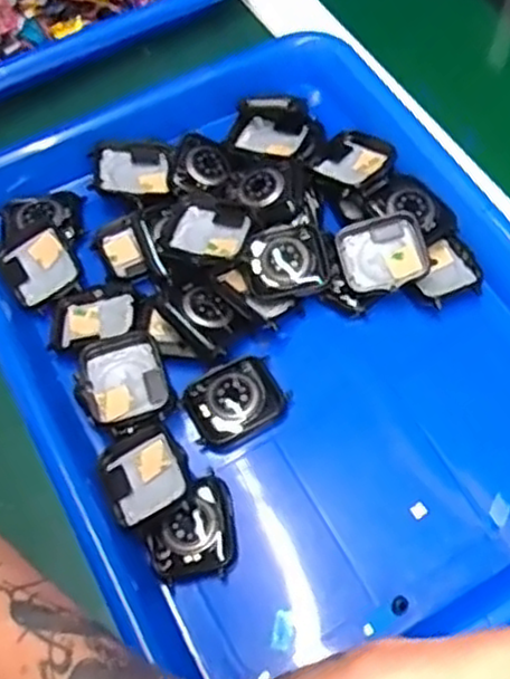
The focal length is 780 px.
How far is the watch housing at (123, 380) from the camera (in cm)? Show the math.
Endpoints: (75, 397), (164, 366)
True size ≈ 4.4 cm
Apparent size = √((164 - 75)² + (397 - 366)²) = 94 px
Distance from the camera = focal length × true size / apparent size = 780 × 4.4 / 94 = 36.5 cm
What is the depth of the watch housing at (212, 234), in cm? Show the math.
Endpoints: (167, 223), (248, 235)
True size ≈ 4.2 cm
Apparent size = √((248 - 167)² + (235 - 223)²) = 82 px
Distance from the camera = focal length × true size / apparent size = 780 × 4.2 / 82 = 40.0 cm
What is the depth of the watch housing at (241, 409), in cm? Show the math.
Endpoints: (198, 441), (284, 393)
True size ≈ 4.7 cm
Apparent size = √((284 - 198)² + (441 - 393)²) = 98 px
Distance from the camera = focal length × true size / apparent size = 780 × 4.7 / 98 = 37.4 cm
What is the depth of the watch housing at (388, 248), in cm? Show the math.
Endpoints: (340, 266), (426, 245)
True size ≈ 4.5 cm
Apparent size = √((426 - 340)² + (266 - 245)²) = 89 px
Distance from the camera = focal length × true size / apparent size = 780 × 4.5 / 89 = 39.4 cm
